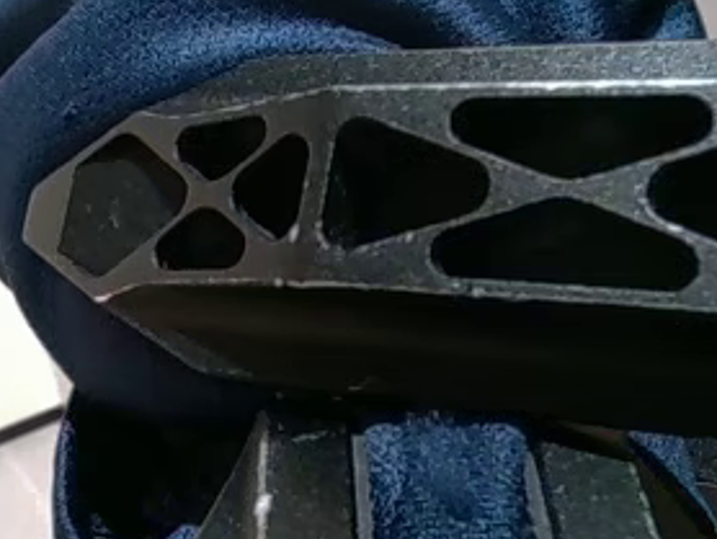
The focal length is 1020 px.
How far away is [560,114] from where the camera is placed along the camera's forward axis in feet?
0.299

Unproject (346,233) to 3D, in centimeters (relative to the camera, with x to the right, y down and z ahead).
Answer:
(-0.1, -0.3, 10.0)

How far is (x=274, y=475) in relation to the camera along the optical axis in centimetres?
9.5

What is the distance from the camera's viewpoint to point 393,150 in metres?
0.098

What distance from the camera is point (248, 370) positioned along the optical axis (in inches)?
4.27

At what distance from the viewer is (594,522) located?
0.292 ft

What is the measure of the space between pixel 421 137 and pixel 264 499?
0.036 m

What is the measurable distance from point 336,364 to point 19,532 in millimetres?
1628

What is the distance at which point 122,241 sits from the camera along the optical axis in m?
0.113

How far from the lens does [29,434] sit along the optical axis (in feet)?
6.251

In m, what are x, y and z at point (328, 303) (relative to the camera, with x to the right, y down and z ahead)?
(-0.003, 0.003, 0.096)

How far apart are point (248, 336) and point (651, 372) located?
40mm

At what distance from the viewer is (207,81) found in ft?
0.354

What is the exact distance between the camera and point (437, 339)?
9.5 cm

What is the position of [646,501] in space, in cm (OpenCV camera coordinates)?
(2.6, 2.1, 9.2)

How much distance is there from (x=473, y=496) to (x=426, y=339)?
0.60 inches

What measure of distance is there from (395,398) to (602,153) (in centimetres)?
3.2
